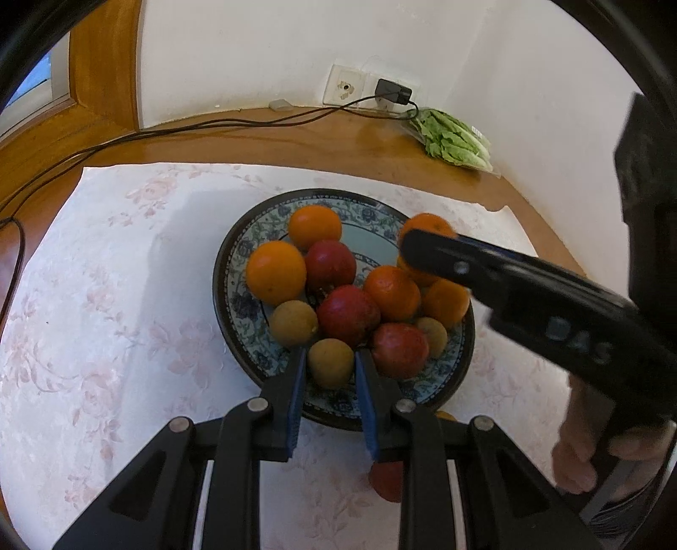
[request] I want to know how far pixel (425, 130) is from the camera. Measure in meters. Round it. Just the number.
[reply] 0.40
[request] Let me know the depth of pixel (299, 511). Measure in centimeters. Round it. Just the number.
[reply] 9
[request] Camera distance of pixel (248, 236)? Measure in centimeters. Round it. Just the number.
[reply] 16
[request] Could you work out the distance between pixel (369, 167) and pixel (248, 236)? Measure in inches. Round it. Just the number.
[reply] 9
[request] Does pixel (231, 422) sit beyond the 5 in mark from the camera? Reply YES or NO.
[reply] NO
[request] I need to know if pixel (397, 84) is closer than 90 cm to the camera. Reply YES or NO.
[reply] YES
